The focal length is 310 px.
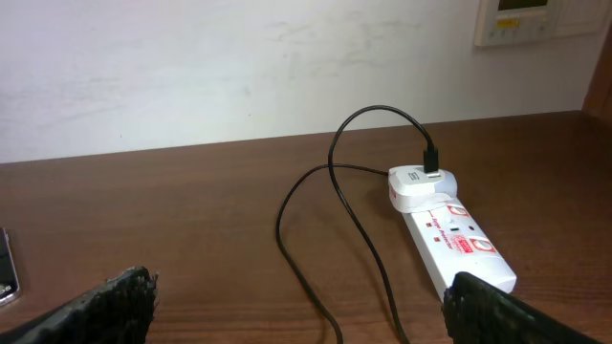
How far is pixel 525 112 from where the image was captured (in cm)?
61.1

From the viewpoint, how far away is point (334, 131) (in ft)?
2.04

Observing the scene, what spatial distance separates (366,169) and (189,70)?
35.9cm

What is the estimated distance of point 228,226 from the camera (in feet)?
1.29

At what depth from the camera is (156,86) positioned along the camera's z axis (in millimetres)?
567

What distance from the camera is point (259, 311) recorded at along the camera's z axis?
11.15 inches

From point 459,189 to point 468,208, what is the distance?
0.143ft

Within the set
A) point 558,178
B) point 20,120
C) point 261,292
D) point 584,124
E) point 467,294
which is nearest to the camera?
point 467,294

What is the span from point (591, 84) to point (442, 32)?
12.56 inches

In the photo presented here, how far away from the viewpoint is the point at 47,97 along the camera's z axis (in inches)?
22.46

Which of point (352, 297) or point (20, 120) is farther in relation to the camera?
point (20, 120)

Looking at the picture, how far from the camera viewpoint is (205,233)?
0.39 meters

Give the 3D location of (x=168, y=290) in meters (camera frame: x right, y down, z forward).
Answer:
(-0.136, 0.121, 0.313)

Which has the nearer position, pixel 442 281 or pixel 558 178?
pixel 442 281

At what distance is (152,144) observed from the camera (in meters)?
0.62

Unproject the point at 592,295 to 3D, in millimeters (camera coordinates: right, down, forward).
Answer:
(249, 107, 265)

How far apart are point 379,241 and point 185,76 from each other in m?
0.44
